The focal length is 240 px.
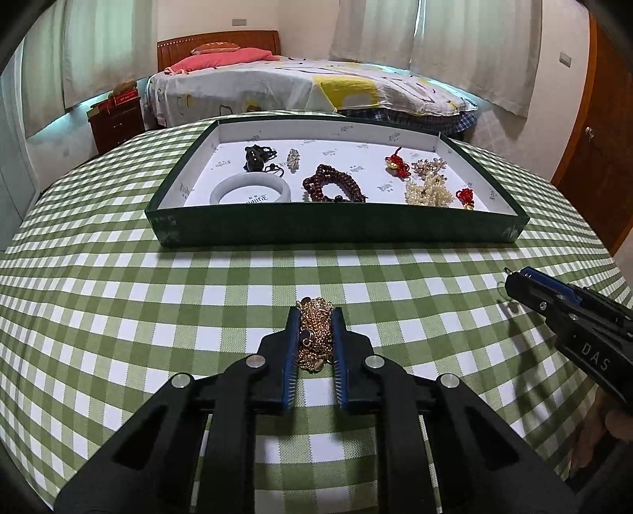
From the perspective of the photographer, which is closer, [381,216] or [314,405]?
[314,405]

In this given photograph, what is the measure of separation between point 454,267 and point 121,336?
234 mm

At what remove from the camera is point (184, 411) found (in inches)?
2.05

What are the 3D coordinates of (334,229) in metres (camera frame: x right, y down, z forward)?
(0.012, -0.017, 0.161)

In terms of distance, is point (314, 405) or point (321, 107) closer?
point (314, 405)

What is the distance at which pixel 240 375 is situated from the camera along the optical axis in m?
0.070

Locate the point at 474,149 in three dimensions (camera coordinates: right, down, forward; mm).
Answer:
(324, -219, 391)

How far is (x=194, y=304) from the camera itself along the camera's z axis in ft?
0.427

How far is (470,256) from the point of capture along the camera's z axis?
17.4 cm

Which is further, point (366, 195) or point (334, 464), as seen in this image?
point (366, 195)

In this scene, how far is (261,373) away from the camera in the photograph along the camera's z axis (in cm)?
7.4

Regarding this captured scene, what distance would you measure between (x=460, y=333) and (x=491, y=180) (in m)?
0.199

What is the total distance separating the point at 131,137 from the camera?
133.7cm

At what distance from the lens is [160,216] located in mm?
135

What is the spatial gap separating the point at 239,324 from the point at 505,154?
1.847m

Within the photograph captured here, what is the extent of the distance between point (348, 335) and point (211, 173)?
0.716ft

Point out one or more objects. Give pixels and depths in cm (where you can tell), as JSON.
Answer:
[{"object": "tangled gold chain", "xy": [315, 334]}, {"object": "checked tablecloth", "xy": [198, 293], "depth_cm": 13.6}]

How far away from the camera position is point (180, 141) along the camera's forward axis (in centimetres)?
30.5
